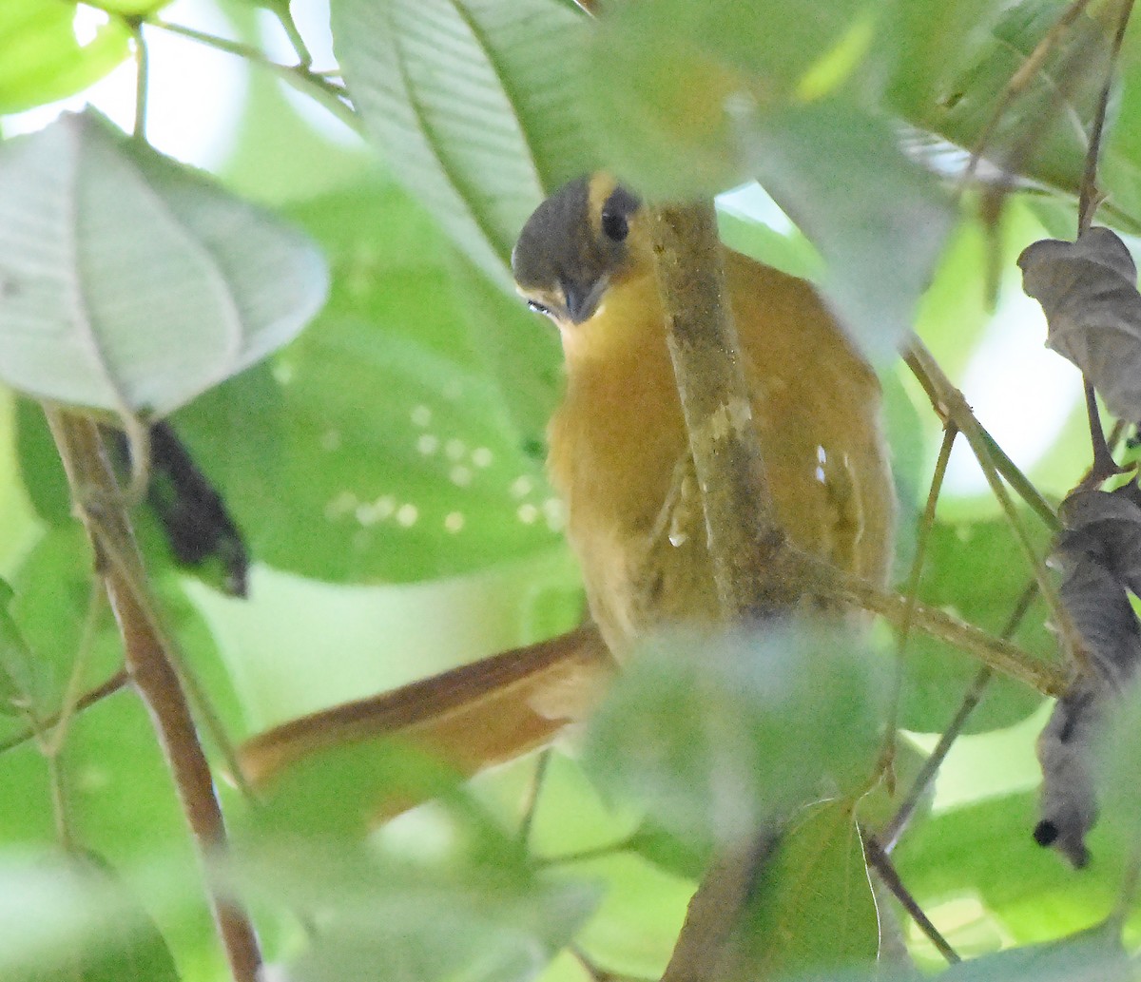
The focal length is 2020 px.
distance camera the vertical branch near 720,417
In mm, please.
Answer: 307 mm
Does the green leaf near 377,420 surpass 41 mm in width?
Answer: yes
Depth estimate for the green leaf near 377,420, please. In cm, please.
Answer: 42.4 cm
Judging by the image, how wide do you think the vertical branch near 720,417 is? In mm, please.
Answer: 10 mm
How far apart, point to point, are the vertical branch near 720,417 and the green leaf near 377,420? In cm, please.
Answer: 13.4 cm
